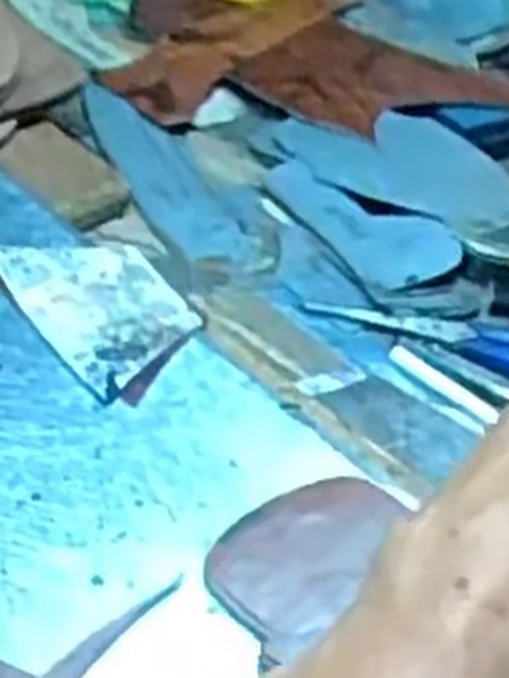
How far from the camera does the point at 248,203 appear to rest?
2.426 ft

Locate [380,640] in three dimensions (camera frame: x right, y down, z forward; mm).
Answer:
(30, 73, 308)

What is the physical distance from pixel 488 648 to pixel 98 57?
0.625 metres

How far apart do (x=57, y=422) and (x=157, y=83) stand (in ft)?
1.101

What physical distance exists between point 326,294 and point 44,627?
0.288 m

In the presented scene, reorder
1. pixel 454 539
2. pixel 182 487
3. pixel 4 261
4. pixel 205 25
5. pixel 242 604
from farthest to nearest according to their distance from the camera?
pixel 205 25
pixel 4 261
pixel 182 487
pixel 242 604
pixel 454 539

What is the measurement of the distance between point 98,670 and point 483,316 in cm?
32.9

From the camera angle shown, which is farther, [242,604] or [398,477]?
[398,477]

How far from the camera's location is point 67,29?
0.874m

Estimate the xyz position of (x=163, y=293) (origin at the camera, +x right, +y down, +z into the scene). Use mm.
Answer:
(-45, -22, 623)

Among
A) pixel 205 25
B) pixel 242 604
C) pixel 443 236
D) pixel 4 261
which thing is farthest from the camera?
pixel 205 25

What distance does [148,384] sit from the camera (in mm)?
573

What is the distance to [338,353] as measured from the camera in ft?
2.141

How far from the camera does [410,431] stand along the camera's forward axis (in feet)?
1.976

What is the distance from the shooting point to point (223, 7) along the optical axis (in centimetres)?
90.5

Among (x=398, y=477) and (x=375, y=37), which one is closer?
(x=398, y=477)

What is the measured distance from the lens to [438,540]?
31.6 cm

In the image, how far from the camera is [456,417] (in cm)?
61.4

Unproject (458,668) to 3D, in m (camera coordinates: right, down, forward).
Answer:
(0.047, 0.076, 0.295)

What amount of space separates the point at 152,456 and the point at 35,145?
257mm

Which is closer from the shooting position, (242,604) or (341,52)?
(242,604)

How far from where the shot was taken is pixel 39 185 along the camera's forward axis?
0.697m

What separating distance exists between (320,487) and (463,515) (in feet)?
0.696
